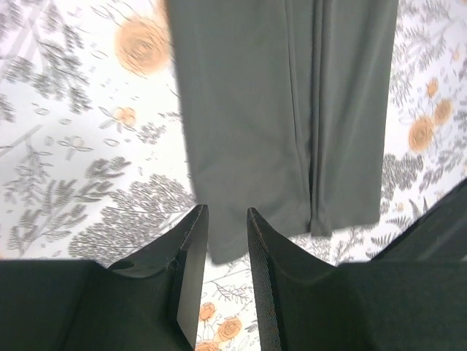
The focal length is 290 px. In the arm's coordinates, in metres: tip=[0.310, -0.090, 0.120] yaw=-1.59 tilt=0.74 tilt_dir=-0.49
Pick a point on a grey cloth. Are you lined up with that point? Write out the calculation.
Grey cloth: pixel (276, 73)
Where the gripper would land if lowered vertically: (179, 172)
Error right in the image ≈ 0.088 m
Error up in the image ≈ 0.084 m
Image right, in the arm's axes = (cos(yaw), sin(yaw)) = (cos(-1.59), sin(-1.59)) = (-0.019, -1.000)
Image up, in the arm's axes = (-sin(yaw), cos(yaw)) = (1.000, -0.019)
Move = error right × image right + error up × image up = 0.088 × (-0.019, -1.000) + 0.084 × (1.000, -0.019) = (0.082, -0.090) m
Goal = tip + move = (0.310, -0.090) + (0.082, -0.090) = (0.392, -0.180) m
Length of the move = √(0.082² + (-0.090)²) = 0.122 m
Lined up (within 0.02 m)? 0.122 ≥ 0.02, so no
